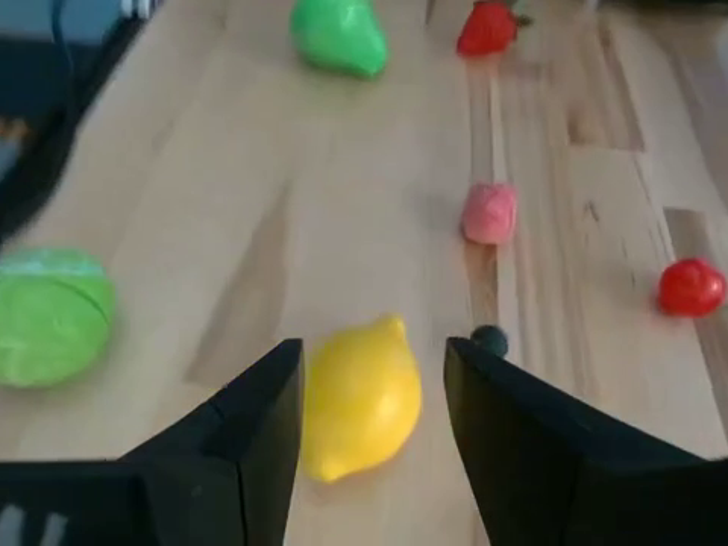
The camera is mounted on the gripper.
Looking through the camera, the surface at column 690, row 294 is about 8.5 in away.
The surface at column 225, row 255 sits 8.8 in from the camera.
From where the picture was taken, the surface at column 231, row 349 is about 7.8 in away.
